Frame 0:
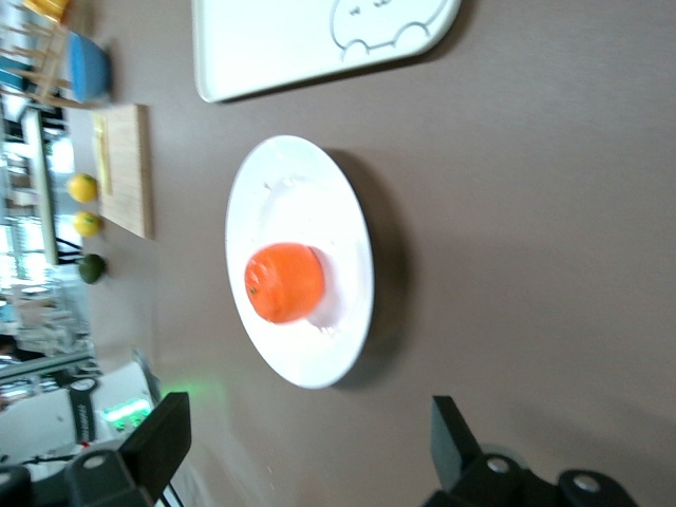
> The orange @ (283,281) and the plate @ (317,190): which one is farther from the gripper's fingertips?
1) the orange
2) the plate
2
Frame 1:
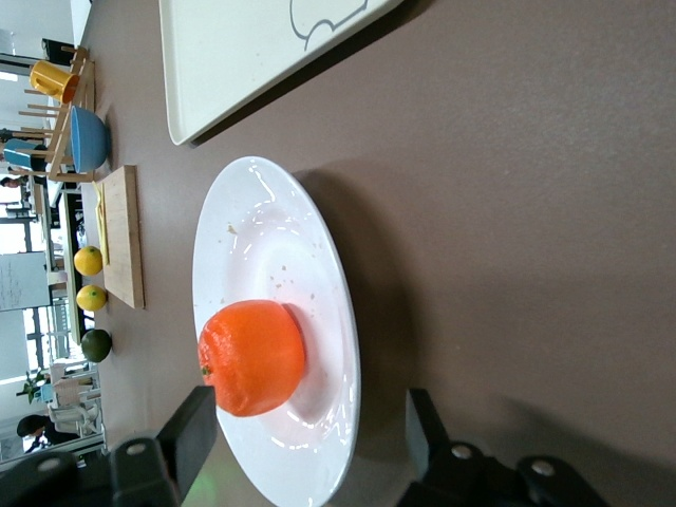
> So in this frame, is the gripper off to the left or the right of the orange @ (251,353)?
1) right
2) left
1
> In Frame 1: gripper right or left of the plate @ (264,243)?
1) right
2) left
1
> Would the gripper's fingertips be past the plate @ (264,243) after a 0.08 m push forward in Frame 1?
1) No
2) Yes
1
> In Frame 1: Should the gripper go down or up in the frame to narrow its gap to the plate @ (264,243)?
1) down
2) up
2
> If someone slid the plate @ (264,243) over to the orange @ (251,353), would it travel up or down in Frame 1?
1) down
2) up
1
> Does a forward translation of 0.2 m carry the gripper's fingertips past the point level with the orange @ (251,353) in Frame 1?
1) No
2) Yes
2
